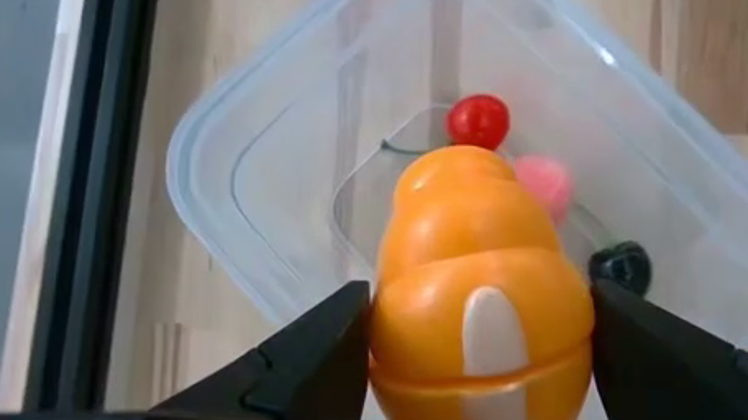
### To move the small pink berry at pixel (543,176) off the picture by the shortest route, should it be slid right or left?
right

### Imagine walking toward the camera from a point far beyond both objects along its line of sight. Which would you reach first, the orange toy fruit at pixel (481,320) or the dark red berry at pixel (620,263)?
the dark red berry

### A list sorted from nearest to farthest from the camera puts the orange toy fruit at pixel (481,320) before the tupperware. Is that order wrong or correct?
correct

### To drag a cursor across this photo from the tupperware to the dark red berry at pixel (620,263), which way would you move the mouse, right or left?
right

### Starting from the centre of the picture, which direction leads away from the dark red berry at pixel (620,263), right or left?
left

